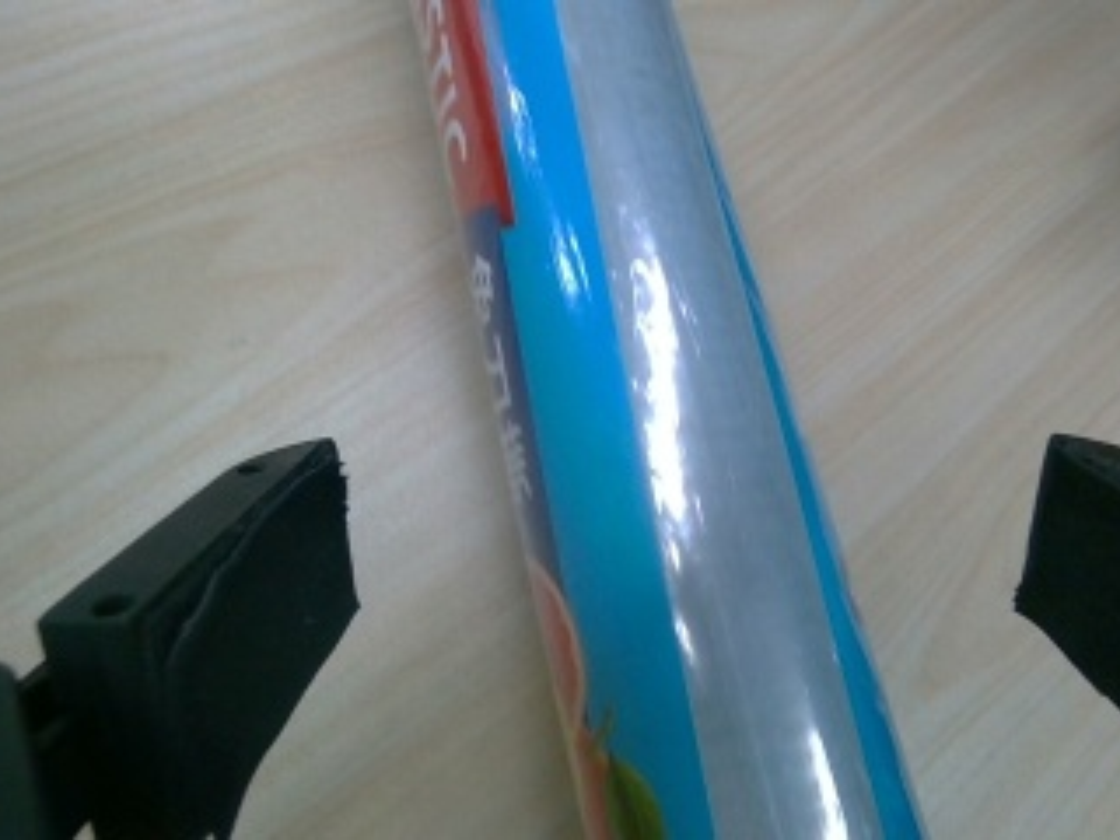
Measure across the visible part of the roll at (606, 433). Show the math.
Actual span ~ 5.2 cm
Endpoints: (508, 455), (785, 394)
Span in pixels = sqrt((785 - 508)**2 + (455 - 394)**2) = 284 px
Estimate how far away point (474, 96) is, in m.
0.150
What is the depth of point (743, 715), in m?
0.115
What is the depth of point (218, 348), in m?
0.167
